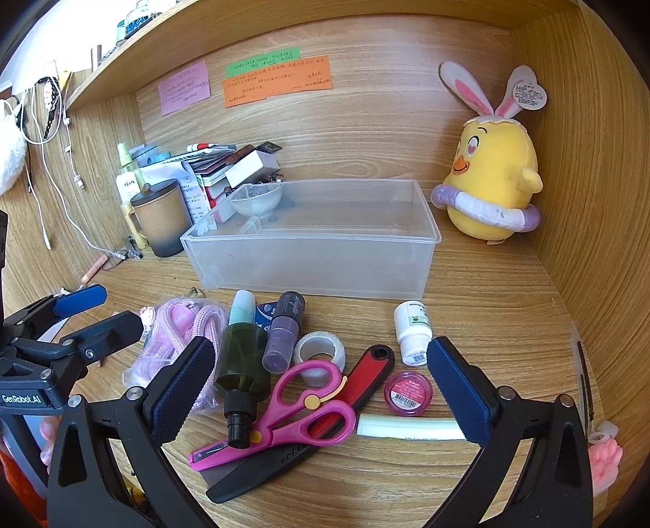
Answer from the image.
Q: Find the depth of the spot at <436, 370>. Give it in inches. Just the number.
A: 3.7
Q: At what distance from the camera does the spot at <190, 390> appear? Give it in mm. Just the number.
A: 80
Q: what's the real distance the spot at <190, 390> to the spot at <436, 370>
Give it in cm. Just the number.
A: 10.2
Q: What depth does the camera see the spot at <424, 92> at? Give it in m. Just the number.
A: 0.302
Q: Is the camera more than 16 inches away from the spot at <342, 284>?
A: no
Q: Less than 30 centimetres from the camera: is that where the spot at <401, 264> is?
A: yes
